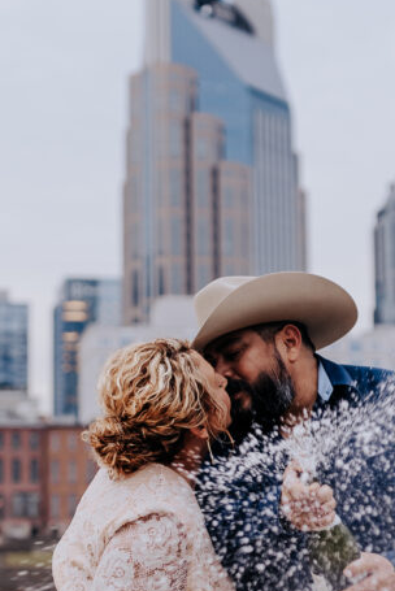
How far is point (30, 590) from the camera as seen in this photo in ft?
10.7

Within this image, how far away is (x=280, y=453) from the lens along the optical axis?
249 cm

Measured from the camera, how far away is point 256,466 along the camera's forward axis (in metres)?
2.45

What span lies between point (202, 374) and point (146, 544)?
37 cm

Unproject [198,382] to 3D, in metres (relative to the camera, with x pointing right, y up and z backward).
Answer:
(0.00, -0.18, -2.34)

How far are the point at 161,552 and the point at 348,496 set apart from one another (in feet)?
1.65

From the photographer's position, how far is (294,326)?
2604 millimetres

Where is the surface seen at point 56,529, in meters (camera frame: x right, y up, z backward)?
(-0.66, -1.10, -5.36)

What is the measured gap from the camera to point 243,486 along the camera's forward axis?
243 cm

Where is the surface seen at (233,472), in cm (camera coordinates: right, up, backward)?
(8, -38, -243)

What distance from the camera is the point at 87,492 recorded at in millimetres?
2417

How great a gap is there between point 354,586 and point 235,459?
37 cm

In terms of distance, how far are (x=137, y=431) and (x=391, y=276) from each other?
3.80m

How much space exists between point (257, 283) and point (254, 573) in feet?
2.04

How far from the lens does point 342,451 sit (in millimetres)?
2539

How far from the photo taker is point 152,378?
2293mm

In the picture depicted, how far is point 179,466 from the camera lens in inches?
93.4

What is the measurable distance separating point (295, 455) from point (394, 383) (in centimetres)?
32
